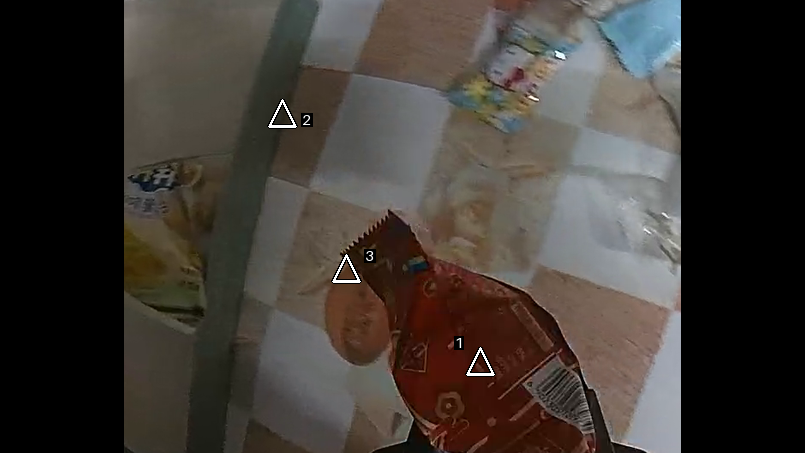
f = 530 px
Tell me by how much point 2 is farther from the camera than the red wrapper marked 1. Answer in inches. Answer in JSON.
{"result_in": 8}
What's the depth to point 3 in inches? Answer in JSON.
{"result_in": 11}
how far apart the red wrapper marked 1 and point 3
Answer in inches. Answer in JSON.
{"result_in": 7}
